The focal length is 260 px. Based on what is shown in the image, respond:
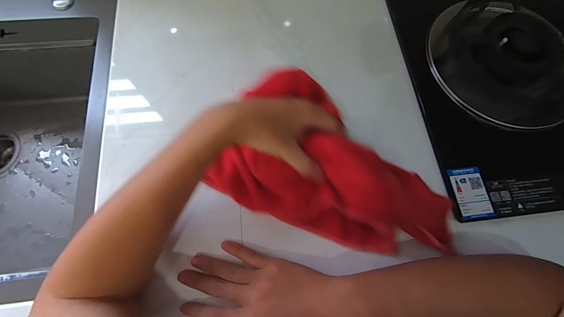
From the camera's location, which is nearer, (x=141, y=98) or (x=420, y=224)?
(x=420, y=224)

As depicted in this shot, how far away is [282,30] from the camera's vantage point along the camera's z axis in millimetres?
407

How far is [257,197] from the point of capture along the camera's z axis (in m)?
0.30

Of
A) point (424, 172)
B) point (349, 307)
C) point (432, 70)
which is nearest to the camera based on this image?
point (349, 307)

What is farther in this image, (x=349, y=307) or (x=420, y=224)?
(x=420, y=224)

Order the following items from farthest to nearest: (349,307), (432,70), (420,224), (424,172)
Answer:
(432,70)
(424,172)
(420,224)
(349,307)

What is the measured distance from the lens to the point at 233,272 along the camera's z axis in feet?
0.93

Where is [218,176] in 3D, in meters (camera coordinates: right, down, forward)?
(-0.078, 0.022, 0.314)

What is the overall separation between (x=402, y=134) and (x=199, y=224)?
30.0cm

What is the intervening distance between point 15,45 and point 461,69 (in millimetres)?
740

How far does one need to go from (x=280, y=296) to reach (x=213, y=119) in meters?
0.19

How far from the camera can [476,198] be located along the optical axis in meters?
0.33

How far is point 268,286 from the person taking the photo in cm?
26.6

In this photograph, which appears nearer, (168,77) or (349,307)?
(349,307)

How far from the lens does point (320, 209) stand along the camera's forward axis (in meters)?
0.29

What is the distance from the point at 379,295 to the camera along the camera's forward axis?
252mm

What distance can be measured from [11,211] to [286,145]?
62.6cm

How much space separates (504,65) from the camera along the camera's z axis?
14.44 inches

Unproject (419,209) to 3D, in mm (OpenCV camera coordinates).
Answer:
(161, 59, 300)

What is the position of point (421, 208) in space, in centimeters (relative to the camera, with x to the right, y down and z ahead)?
(16.4, 5.9, 30.2)

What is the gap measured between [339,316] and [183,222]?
0.20 m

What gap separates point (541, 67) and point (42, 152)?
0.92 metres

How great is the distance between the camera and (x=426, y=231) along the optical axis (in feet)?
0.97
